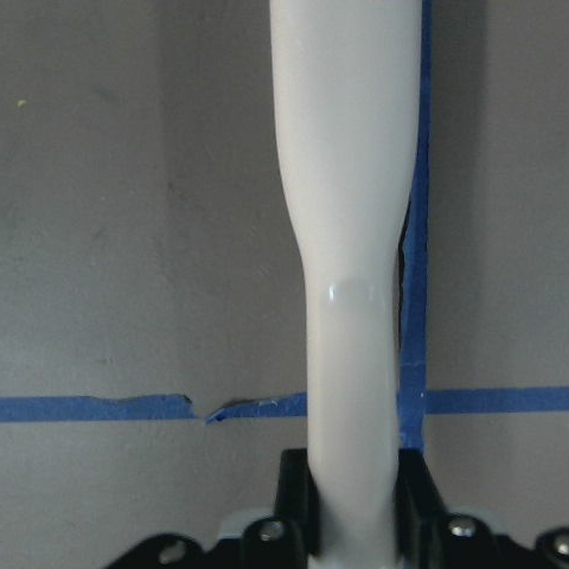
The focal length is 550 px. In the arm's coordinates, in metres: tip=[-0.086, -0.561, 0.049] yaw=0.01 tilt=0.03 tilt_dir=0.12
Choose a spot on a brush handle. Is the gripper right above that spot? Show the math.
Brush handle: at (344, 53)
Spot straight below the gripper: (351, 484)
Gap right in the picture ≈ -0.001 m
Gap up in the picture ≈ 0.118 m
Picture right, in the arm's axes = (cos(yaw), sin(yaw)) = (cos(0.01), sin(0.01)) = (1.000, 0.010)
Picture up, in the arm's axes = (-sin(yaw), cos(yaw)) = (-0.010, 1.000)
Move = gap right * picture right + gap up * picture up = -0.001 * (1.000, 0.010) + 0.118 * (-0.010, 1.000) = (-0.002, 0.118) m
New position = tip + move = (-0.086, -0.561) + (-0.002, 0.118) = (-0.088, -0.443) m
Length of the move = sqrt((-0.002)^2 + 0.118^2) = 0.118 m
Lined up (within 0.02 m)? 0.118 >= 0.02, so no
